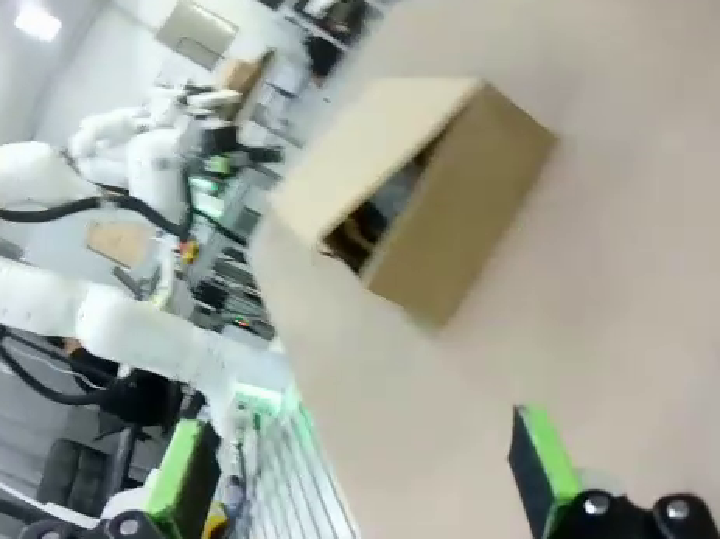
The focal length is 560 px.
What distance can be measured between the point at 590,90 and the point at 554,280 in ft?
0.56

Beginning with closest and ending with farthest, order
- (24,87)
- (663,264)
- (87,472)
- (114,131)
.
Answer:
(663,264) < (114,131) < (87,472) < (24,87)

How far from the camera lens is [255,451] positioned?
0.95 m

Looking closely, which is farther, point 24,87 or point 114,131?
point 24,87

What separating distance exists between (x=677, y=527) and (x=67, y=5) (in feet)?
17.78

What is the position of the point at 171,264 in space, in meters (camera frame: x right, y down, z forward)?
(-0.912, -0.022, 2.624)

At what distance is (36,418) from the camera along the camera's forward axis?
153.56 inches

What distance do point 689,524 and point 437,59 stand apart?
724 millimetres

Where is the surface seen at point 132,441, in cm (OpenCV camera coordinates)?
(-113.1, 87.0, 256.8)

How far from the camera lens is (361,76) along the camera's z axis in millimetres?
999

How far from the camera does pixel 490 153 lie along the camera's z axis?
41.4 cm

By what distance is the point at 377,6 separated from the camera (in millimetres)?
1844

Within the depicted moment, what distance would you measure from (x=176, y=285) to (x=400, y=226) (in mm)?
2200

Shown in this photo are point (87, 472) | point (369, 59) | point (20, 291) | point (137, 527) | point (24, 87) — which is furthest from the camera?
point (24, 87)

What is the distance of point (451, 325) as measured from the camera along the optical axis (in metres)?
0.45

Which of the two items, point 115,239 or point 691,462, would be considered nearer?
point 691,462

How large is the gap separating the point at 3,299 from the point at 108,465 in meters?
2.30

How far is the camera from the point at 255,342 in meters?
2.60

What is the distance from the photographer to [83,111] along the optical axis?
5.41 meters

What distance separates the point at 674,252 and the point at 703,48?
159 millimetres

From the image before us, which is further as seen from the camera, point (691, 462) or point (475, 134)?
point (475, 134)

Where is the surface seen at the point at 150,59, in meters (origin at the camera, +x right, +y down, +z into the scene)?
(-2.257, -2.274, 5.495)

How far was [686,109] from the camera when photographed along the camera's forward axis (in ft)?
1.05
